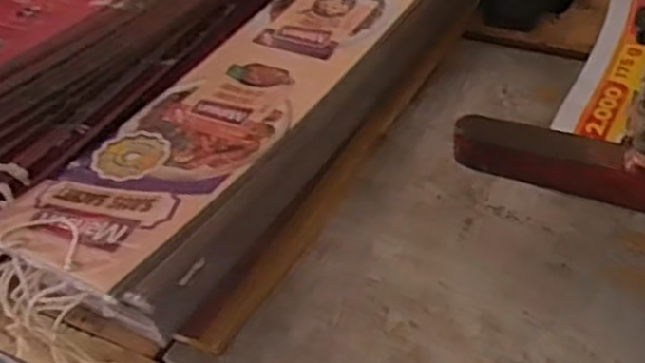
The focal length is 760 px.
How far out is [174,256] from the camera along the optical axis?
494 mm

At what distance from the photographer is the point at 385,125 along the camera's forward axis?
2.085 ft

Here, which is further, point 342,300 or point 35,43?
point 35,43

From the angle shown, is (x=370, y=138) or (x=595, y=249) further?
(x=370, y=138)

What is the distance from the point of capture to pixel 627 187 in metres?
0.446

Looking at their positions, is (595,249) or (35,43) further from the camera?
(35,43)

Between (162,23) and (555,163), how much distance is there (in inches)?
14.46

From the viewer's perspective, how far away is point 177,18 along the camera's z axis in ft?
2.253

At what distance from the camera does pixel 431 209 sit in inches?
22.34

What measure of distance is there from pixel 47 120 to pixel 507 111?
0.363 metres

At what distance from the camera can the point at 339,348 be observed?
491mm

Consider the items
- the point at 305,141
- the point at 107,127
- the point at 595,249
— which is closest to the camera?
the point at 595,249

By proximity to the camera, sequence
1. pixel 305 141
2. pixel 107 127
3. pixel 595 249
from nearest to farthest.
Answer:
pixel 595 249 < pixel 305 141 < pixel 107 127

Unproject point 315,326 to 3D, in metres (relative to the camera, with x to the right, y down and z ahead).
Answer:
(-0.003, 0.095, 0.505)

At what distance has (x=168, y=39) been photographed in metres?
0.684

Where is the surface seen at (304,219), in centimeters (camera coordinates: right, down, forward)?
(-1.2, 2.8, 56.8)

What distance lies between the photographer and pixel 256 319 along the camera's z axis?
1.709ft

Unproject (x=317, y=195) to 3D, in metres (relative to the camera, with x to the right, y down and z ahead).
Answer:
(-0.002, 0.010, 0.585)

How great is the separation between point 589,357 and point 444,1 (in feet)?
1.218

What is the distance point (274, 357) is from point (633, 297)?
9.34 inches

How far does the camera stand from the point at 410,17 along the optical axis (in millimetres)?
659

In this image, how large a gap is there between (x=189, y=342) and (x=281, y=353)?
65mm

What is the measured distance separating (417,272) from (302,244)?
0.088m
